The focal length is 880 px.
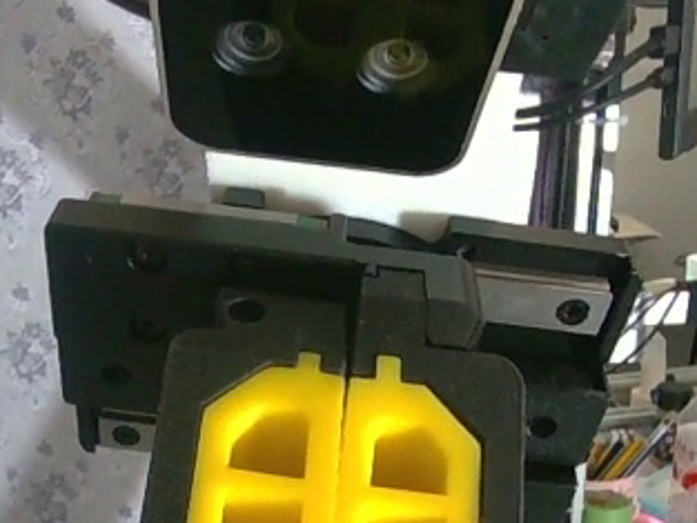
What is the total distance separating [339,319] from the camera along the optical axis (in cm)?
13.8

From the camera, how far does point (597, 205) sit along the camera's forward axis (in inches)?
27.05

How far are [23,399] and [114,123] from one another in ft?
0.738

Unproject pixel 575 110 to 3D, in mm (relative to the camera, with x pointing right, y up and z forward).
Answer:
(163, 107, 654)

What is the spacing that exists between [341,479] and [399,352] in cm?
2.2

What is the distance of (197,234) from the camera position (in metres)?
0.141

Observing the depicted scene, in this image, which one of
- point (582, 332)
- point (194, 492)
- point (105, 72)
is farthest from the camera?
point (105, 72)

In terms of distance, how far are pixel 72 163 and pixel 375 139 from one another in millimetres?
551

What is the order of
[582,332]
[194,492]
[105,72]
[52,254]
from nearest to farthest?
[194,492] → [52,254] → [582,332] → [105,72]

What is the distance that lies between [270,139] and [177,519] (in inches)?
2.15

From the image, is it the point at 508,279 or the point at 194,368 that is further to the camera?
the point at 508,279

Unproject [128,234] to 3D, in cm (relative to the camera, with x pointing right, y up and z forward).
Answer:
(-3.5, 0.4, 13.8)

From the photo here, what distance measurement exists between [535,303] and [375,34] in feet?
0.217

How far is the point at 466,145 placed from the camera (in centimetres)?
12.5

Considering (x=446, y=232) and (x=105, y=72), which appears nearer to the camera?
(x=446, y=232)

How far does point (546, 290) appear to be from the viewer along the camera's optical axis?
0.155 meters

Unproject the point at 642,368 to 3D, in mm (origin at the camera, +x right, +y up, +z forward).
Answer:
(400, -147, 1204)

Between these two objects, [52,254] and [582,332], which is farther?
[582,332]

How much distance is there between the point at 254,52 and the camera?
113 millimetres

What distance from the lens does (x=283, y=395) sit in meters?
0.122

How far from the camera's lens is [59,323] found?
14.9 cm

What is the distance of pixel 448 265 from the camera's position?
14.6 centimetres

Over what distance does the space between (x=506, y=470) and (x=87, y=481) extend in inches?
25.03
